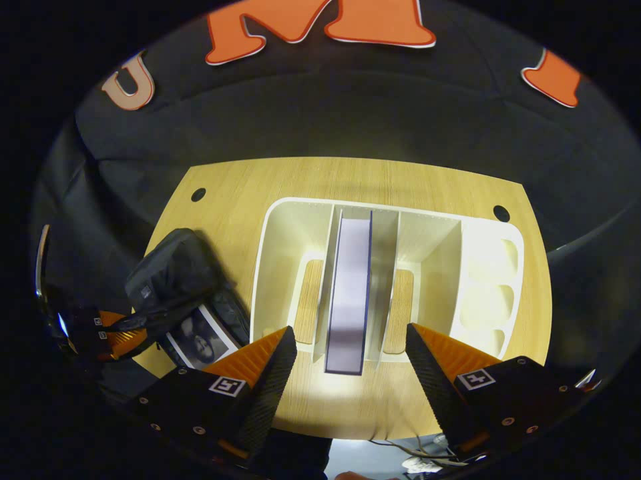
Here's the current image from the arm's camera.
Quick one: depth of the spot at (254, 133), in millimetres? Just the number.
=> 420
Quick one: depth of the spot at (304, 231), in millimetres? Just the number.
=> 341
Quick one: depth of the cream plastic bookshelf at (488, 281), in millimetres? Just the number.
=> 195
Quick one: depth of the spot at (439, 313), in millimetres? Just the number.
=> 242
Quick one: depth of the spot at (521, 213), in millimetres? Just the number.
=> 385
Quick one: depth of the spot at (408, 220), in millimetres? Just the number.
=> 251
